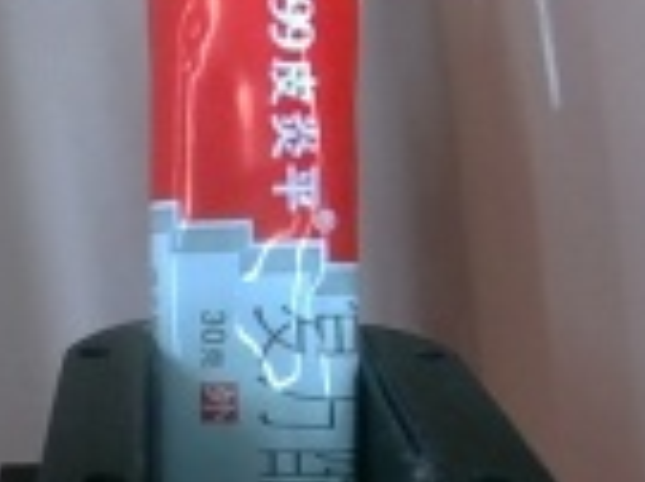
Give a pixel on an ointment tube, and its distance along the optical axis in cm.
[260, 369], 9 centimeters
